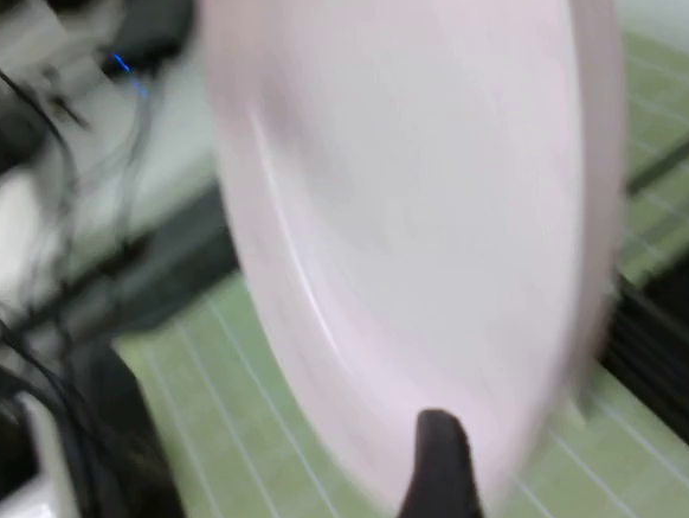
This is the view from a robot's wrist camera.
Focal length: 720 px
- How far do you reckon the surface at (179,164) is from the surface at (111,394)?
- ~0.234 m
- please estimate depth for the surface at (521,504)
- ~0.474 m
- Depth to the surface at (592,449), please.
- ~0.477 m
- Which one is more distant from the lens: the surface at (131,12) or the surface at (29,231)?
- The surface at (131,12)
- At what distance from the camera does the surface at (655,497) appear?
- ~0.445 m
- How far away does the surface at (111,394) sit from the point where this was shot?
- ~0.669 m
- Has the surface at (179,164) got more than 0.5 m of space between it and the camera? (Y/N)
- Y
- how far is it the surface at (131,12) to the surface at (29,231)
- ~0.349 m
